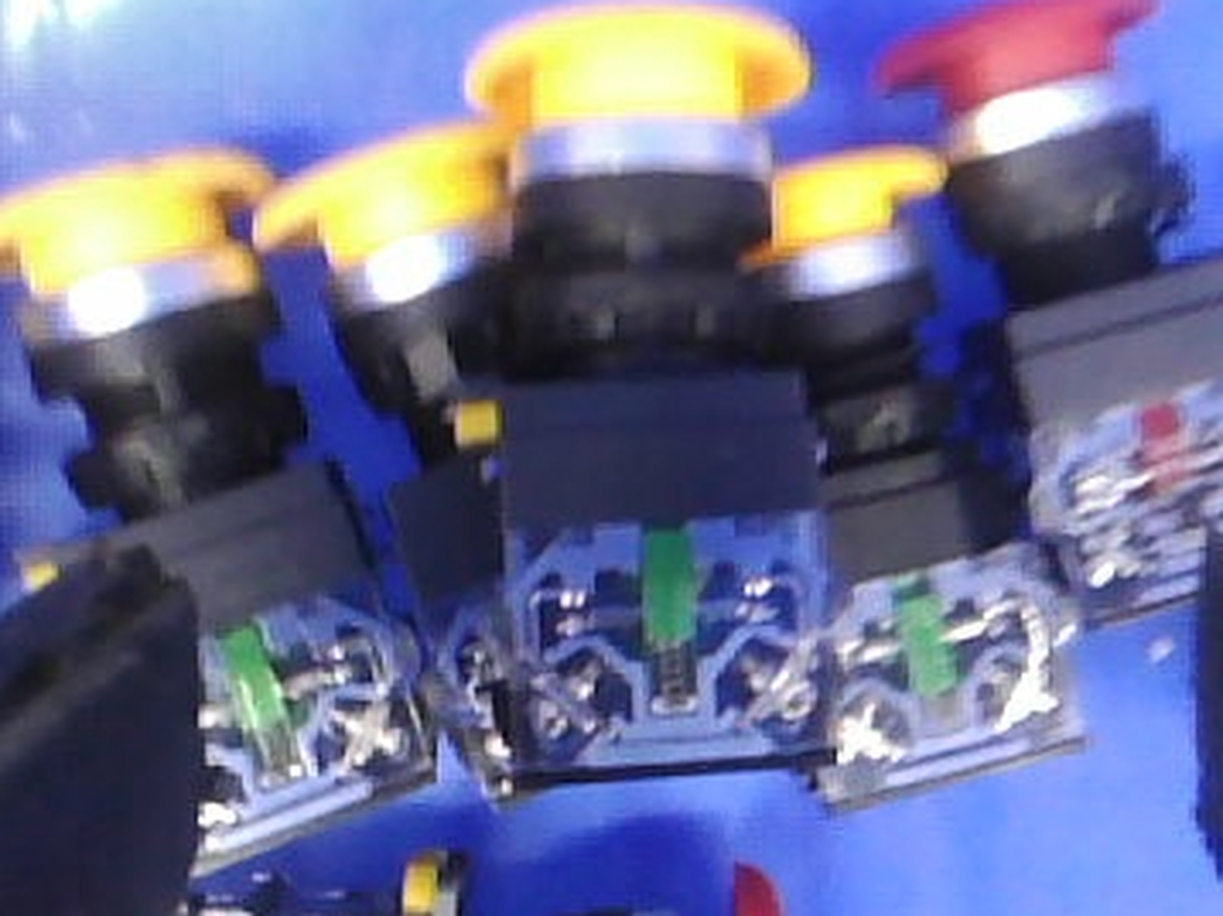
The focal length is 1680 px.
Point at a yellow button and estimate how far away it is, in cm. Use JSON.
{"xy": [623, 56], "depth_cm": 17.8}
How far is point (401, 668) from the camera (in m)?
0.19
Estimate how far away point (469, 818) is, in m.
0.21
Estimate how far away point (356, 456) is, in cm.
21.6
